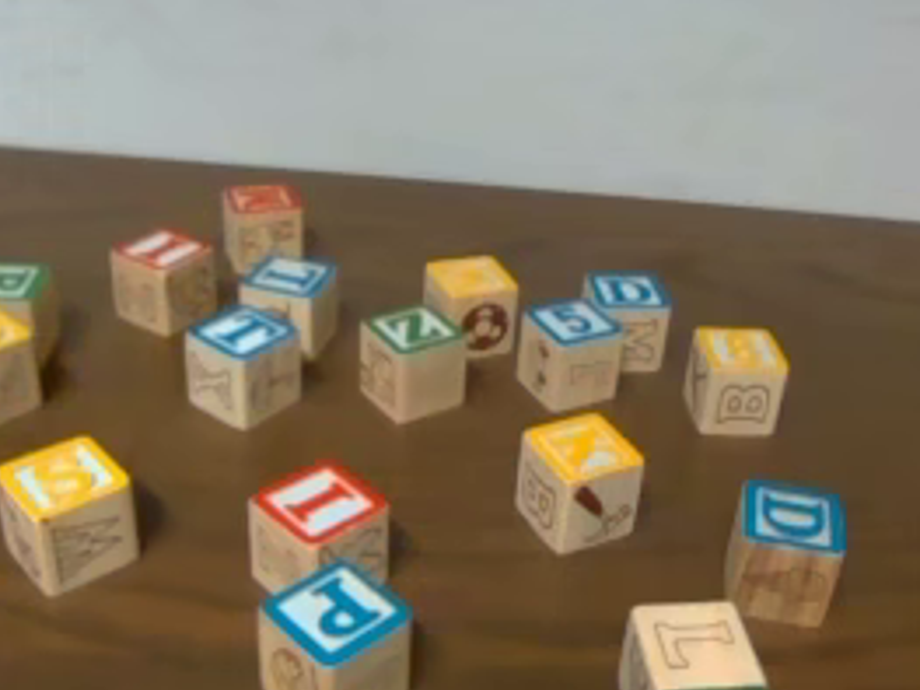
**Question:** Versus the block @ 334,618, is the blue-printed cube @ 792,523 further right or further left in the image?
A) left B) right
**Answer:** B) right

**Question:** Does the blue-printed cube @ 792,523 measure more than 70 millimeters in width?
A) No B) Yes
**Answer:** A) No

